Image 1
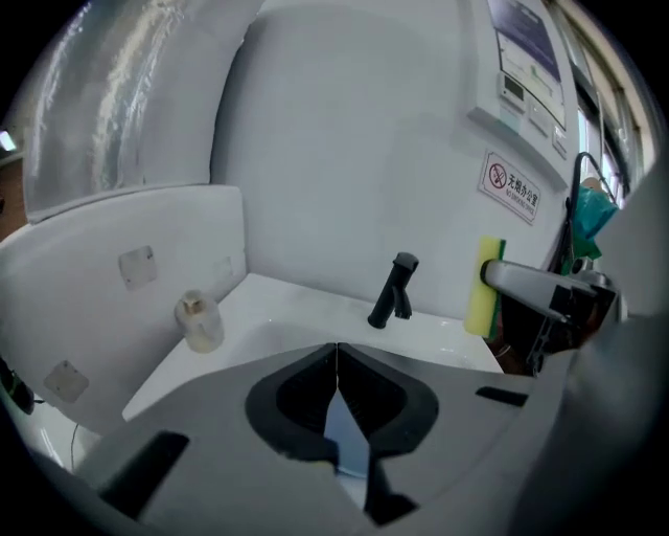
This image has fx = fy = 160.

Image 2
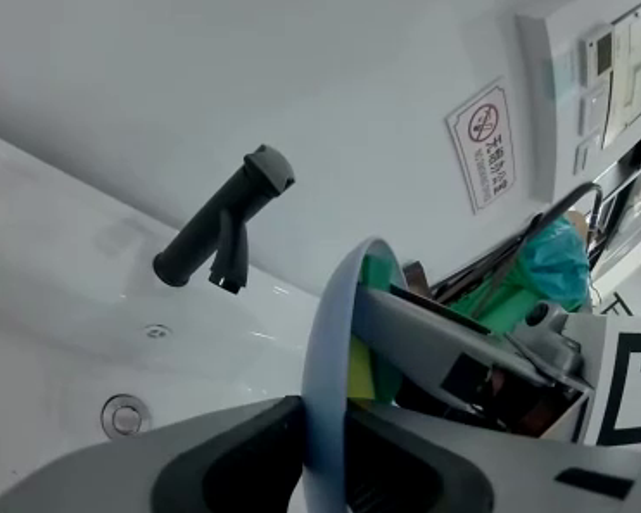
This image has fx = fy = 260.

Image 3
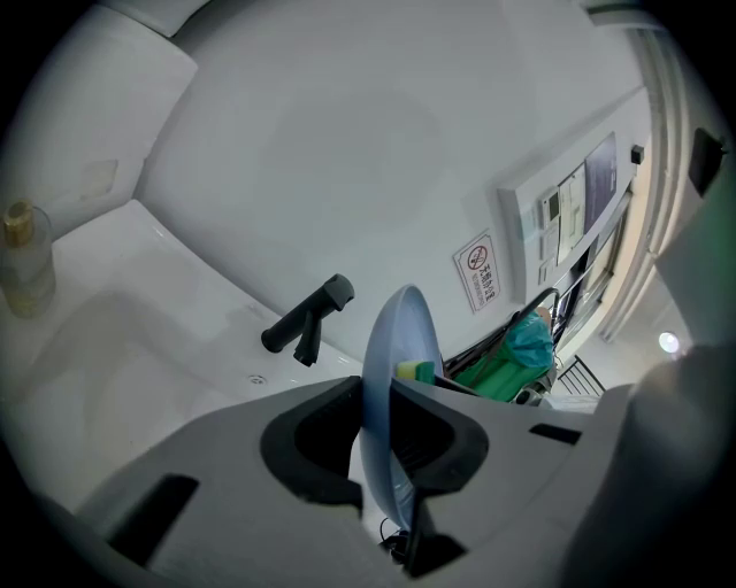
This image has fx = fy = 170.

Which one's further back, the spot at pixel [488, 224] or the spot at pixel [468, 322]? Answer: My answer is the spot at pixel [468, 322].
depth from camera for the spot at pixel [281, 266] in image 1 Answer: Close to 42.4 cm.
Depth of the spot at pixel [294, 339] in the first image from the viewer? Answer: Roughly 31.7 cm from the viewpoint.
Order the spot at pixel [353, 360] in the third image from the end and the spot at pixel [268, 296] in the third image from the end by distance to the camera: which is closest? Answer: The spot at pixel [353, 360] in the third image from the end, by the look of it.
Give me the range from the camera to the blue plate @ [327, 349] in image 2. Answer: I'd estimate 10.0 cm.
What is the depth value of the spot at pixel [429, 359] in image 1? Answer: The depth is 31.2 cm.
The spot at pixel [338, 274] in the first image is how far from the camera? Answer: 41.7 cm or so.
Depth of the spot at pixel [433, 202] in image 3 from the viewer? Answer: Depth: 29.6 cm.
